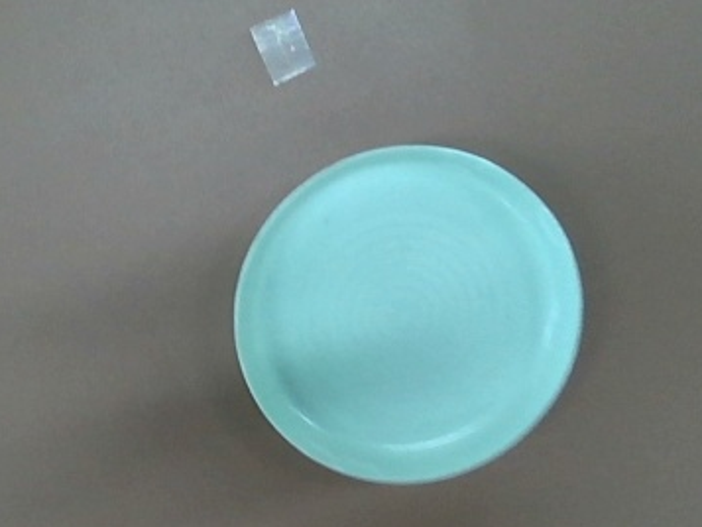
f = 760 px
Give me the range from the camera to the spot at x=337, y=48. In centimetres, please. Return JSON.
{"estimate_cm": 39.7}

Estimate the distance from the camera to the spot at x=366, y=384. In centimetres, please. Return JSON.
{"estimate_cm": 42.8}

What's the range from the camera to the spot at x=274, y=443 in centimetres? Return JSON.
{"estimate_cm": 43.4}

